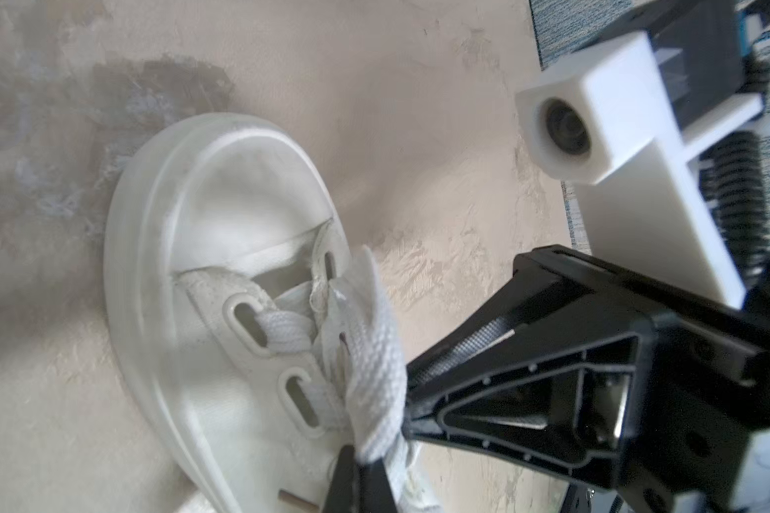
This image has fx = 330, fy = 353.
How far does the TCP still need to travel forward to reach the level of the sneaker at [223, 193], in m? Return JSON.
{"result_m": 0.053}
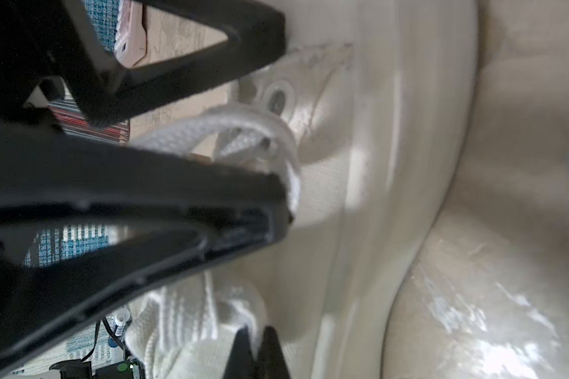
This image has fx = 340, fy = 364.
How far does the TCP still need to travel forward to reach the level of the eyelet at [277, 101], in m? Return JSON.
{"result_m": 0.034}
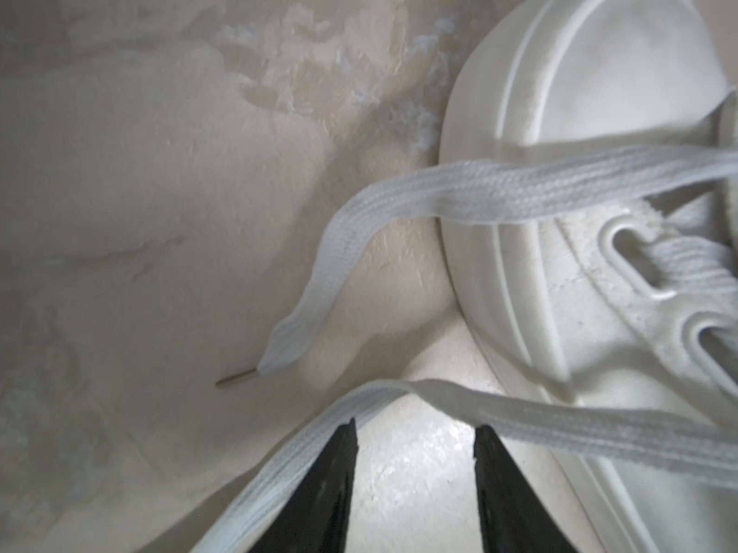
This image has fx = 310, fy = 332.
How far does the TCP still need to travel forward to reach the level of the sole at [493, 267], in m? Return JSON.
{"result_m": 0.022}
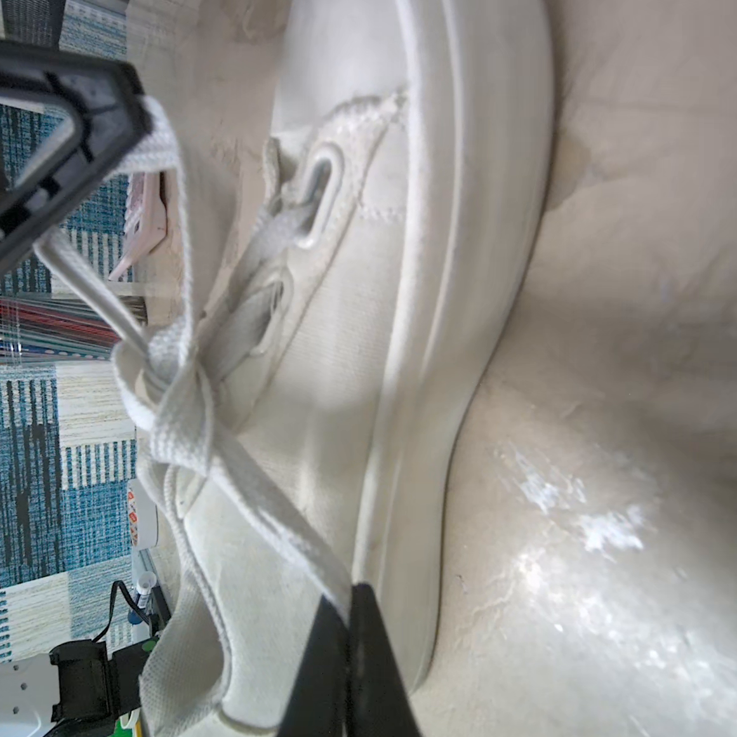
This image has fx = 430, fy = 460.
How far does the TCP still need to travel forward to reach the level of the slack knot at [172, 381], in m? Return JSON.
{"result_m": 0.032}
